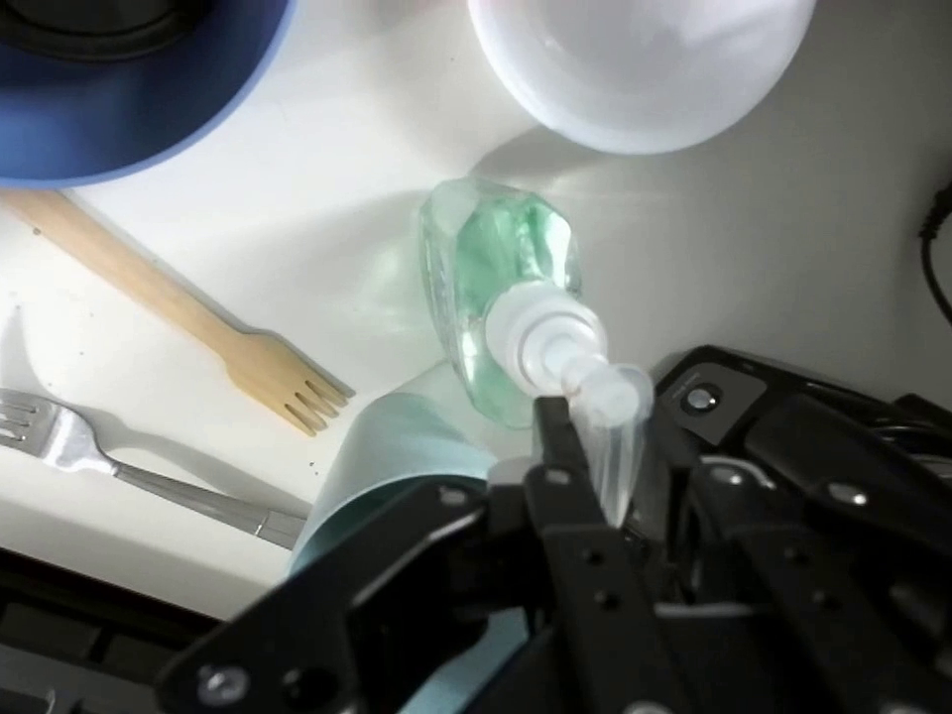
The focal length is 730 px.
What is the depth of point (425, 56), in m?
0.29
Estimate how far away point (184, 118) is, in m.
0.24
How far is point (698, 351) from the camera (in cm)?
34.2
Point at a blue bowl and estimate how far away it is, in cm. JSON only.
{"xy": [10, 117], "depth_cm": 25.4}
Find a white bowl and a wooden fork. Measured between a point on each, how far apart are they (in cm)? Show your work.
White bowl: at (636, 72), depth ≈ 30.3 cm
Wooden fork: at (270, 373), depth ≈ 31.3 cm
Offset across the image ≈ 19.9 cm
Depth offset = 31.3 - 30.3 = 1.0 cm
Straight-line distance = sqrt(offset across the image^2 + depth offset^2) = sqrt(19.9^2 + 1.0^2) = 19.9 cm
